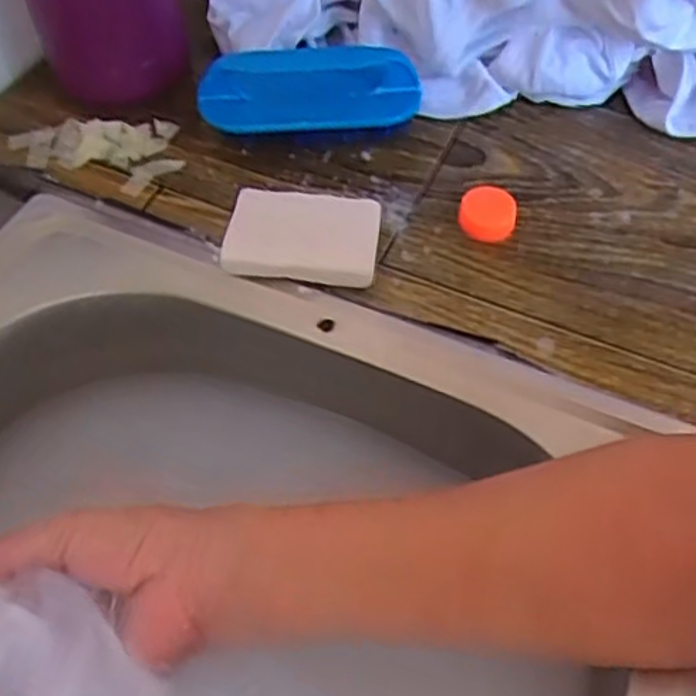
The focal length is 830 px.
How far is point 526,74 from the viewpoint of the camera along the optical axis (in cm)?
49.0

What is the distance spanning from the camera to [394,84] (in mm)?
485

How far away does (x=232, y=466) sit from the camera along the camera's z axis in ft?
1.595

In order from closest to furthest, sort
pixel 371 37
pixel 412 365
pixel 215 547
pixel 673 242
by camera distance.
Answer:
pixel 215 547 → pixel 412 365 → pixel 673 242 → pixel 371 37

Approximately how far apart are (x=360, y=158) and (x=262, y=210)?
0.081m

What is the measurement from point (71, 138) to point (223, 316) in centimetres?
16.4

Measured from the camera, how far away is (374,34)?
516 millimetres

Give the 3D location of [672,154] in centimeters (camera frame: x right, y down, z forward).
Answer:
(19.5, -11.6, 50.0)

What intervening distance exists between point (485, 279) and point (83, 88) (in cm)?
27.9

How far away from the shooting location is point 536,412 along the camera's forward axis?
0.393 m

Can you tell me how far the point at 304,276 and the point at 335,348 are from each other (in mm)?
42

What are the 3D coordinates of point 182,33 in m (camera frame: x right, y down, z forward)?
(-0.102, -0.195, 0.513)

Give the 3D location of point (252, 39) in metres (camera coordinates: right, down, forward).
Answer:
(-0.060, -0.192, 0.516)

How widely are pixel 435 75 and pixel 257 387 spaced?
0.214m

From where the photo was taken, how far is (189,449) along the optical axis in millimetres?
489

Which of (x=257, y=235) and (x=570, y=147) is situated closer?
(x=257, y=235)

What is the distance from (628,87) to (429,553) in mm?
345

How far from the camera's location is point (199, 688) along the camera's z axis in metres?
0.366

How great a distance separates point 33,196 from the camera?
49.2 cm

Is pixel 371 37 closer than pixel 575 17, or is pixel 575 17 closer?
pixel 575 17

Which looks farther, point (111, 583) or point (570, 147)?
point (570, 147)

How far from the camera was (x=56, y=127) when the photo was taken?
51.4cm

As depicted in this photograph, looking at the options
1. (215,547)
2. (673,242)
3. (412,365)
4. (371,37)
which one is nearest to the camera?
(215,547)
